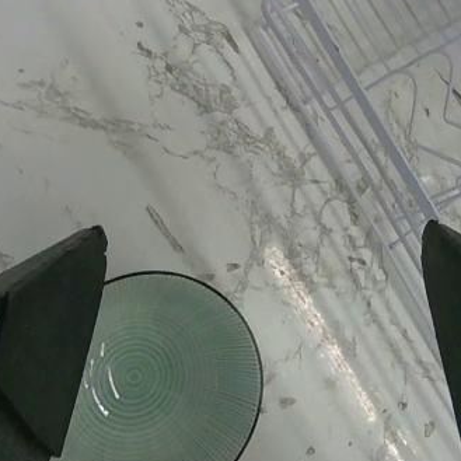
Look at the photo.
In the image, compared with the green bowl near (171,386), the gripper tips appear higher.
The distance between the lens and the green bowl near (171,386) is 300 millimetres.
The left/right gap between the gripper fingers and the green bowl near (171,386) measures 52 millimetres left.
